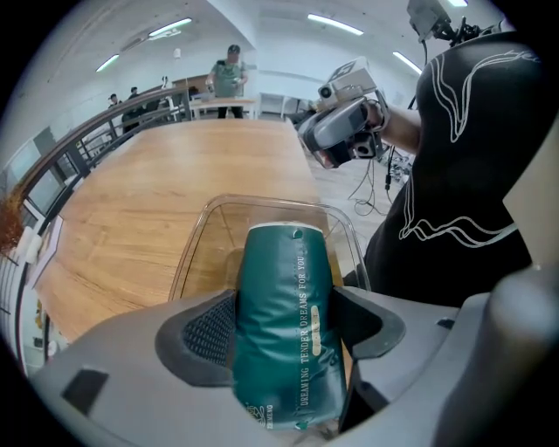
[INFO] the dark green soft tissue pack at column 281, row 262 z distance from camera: 8.2 centimeters.
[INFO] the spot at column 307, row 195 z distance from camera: 29.8 centimeters.
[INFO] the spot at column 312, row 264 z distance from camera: 8.4 centimeters.
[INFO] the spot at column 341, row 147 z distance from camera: 16.3 centimeters.
